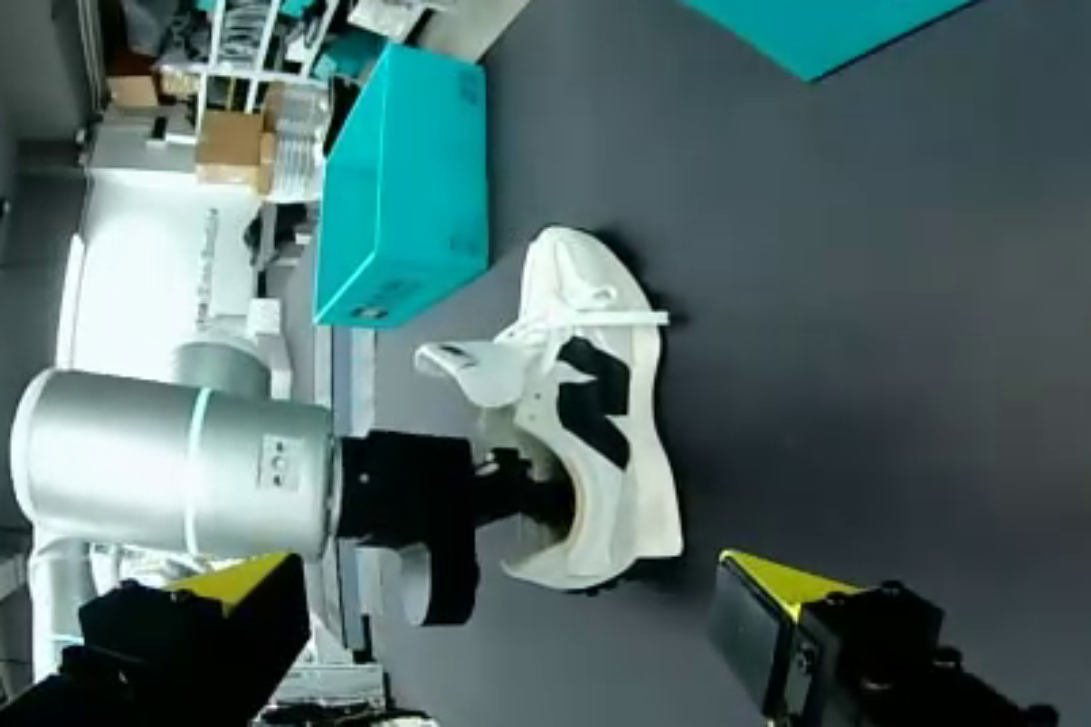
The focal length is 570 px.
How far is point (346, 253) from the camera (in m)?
0.952
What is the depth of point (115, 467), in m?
0.238
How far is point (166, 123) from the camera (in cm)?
423.0
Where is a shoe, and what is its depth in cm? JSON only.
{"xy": [563, 389], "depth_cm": 39.2}
